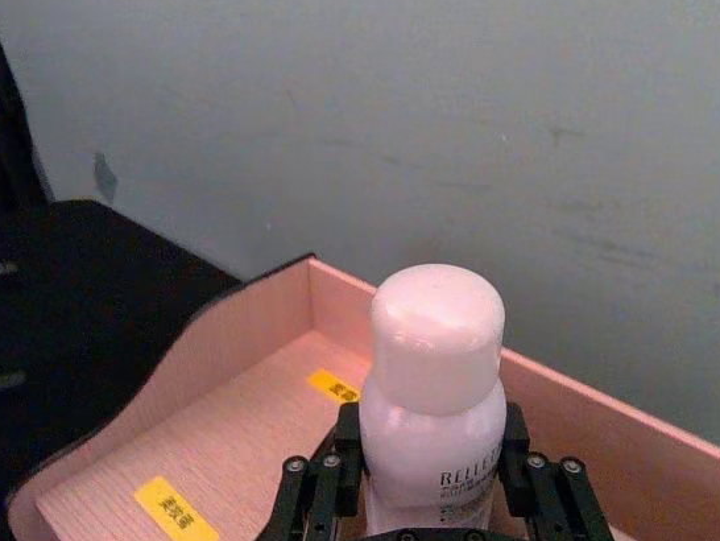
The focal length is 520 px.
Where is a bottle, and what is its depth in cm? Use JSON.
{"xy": [433, 397], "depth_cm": 12.6}
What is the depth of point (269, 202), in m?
0.49
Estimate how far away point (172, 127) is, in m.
0.54
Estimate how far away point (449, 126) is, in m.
0.34
